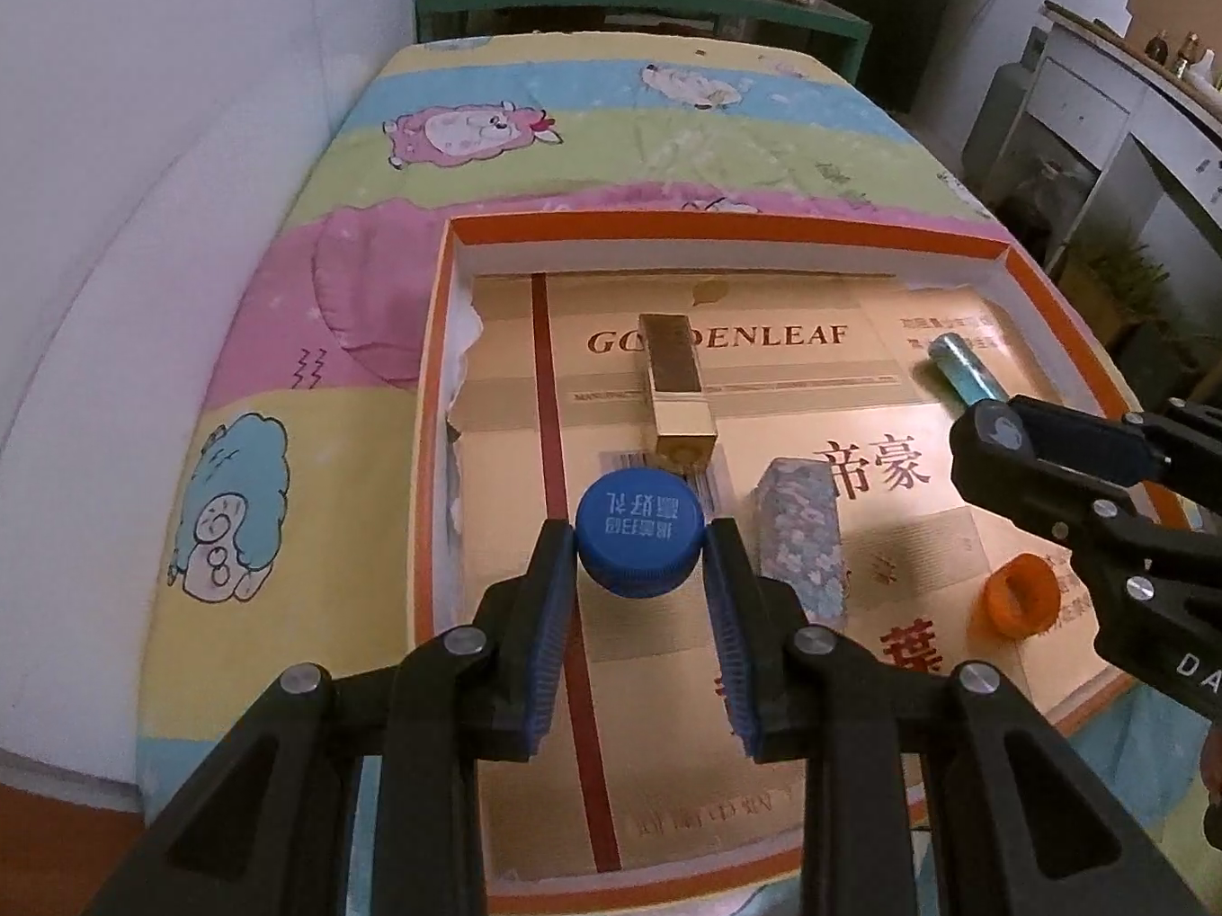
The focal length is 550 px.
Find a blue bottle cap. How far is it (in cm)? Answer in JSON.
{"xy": [640, 520], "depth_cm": 11.9}
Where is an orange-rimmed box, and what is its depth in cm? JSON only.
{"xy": [640, 804], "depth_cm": 11.4}
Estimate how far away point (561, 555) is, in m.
0.105
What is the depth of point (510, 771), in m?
0.116
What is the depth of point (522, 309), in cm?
22.0
